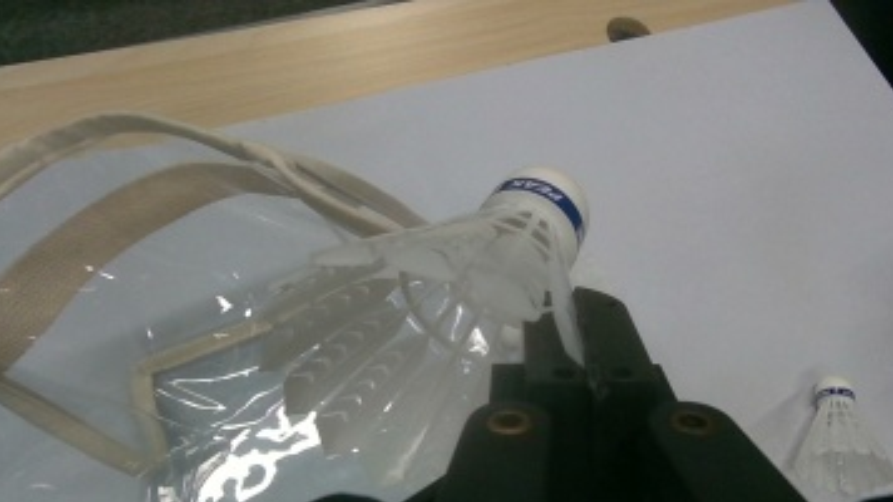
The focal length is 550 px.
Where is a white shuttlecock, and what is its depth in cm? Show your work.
Location: (861, 473)
Edge pixels: (795, 465), (865, 427)
Size in the image = sqrt((865 - 795)^2 + (465 - 427)^2) = 80 px
True size ≈ 5.7 cm
Depth = focal length * true size / size in the image = 550 * 5.7 / 80 = 39.2 cm
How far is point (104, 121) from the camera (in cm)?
20.5
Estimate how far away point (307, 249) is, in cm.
36.5
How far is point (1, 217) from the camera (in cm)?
33.0
